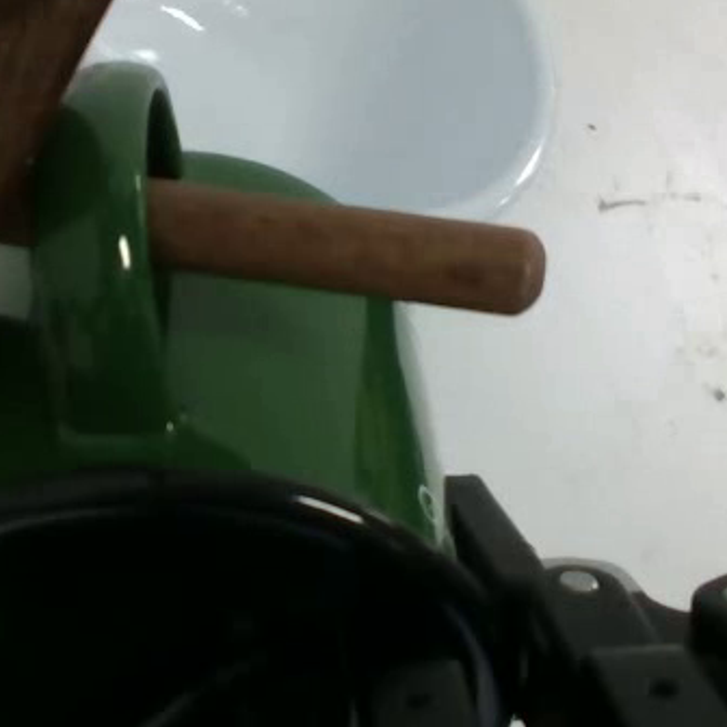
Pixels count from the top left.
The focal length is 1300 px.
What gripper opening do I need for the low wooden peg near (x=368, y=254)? 1.0 centimeters
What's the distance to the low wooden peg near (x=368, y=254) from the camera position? 15.6 centimeters
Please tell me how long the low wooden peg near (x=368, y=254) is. 4.8 centimeters
